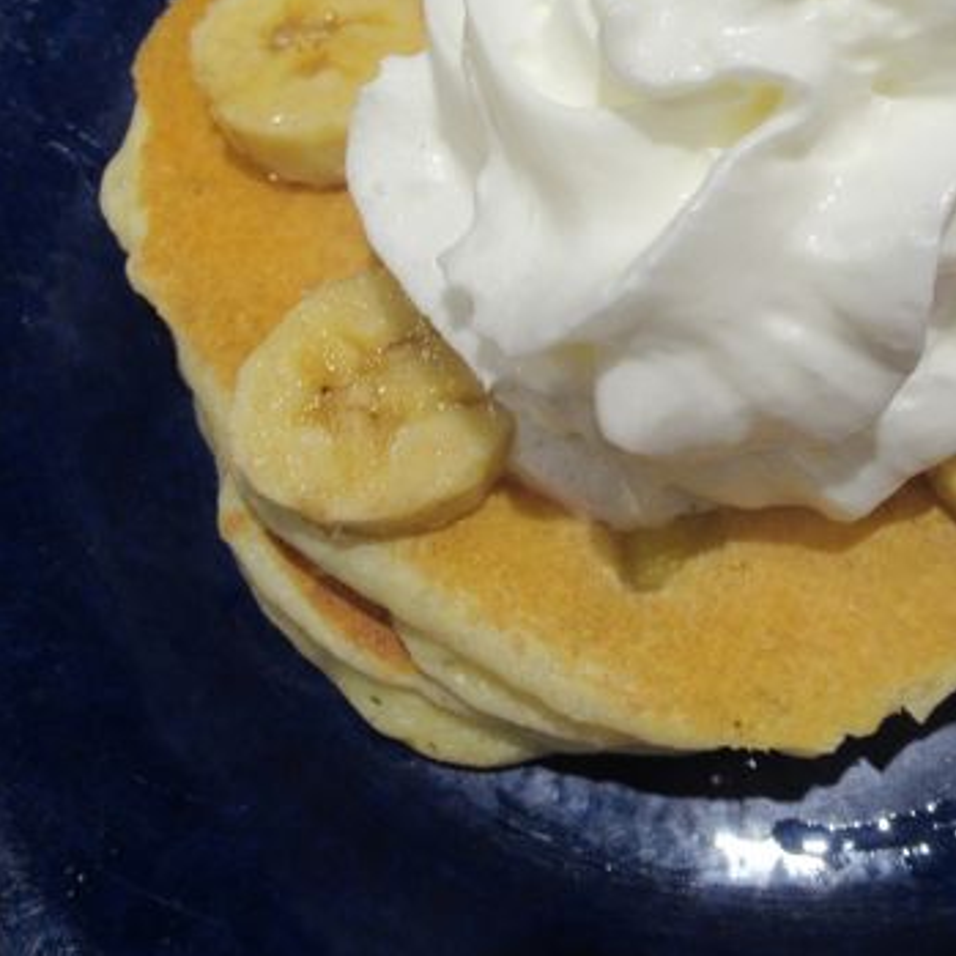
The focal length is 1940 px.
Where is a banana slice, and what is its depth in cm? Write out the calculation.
Pixel: (362, 414)
Opposite edges: (250, 357), (491, 483)
Span in the image = √((491 − 250)² + (483 − 357)²) = 272 px
Actual span ≈ 3.1 cm
Depth = focal length × actual span ÷ span in the image = 1940 × 3.1 ÷ 272 = 22.1 cm
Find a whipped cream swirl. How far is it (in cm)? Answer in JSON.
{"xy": [754, 138], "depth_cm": 19.0}
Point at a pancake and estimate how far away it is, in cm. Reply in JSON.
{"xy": [557, 568], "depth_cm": 22.2}
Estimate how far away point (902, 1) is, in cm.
19.4
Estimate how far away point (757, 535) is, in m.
0.23
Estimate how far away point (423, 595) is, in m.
0.22
